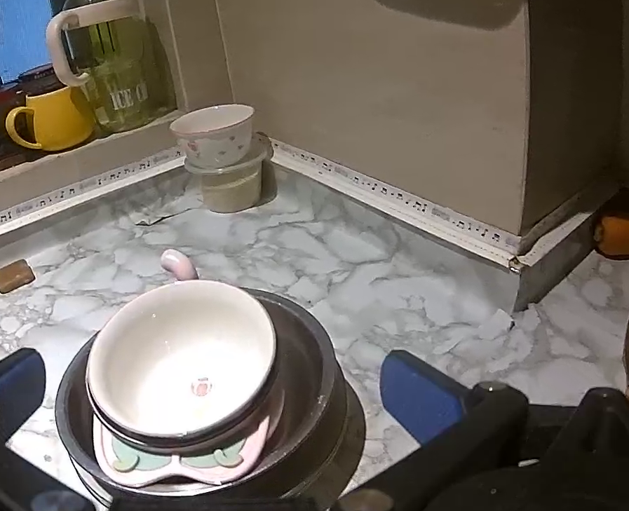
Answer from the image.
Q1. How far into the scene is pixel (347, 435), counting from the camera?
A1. That's 368mm.

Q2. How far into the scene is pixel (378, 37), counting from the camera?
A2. That's 467mm.

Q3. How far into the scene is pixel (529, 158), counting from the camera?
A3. That's 400mm.

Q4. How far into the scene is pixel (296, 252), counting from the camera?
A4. That's 594mm.

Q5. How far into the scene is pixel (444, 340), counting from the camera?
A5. That's 444mm.

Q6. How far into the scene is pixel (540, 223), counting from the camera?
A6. That's 451mm.

